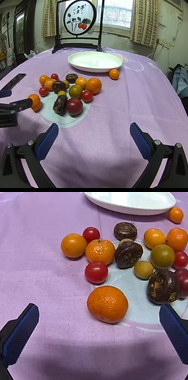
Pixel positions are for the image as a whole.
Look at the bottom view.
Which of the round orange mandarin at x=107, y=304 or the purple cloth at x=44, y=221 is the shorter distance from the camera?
the round orange mandarin
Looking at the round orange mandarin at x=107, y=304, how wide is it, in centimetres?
4.3 centimetres
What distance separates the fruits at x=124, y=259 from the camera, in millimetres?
198 millimetres
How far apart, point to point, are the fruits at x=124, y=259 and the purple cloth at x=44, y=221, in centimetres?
19.9 centimetres
